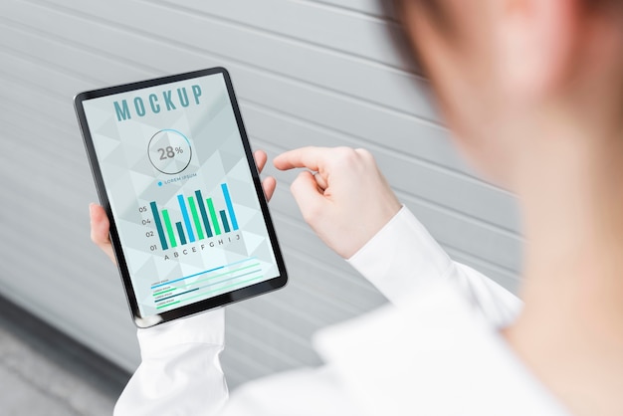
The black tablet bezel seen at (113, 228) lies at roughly 98.6 cm from the camera.
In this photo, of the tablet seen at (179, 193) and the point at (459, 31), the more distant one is the tablet seen at (179, 193).
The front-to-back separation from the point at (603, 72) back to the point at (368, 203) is 31.6 cm.
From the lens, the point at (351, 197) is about 89.4 cm away.
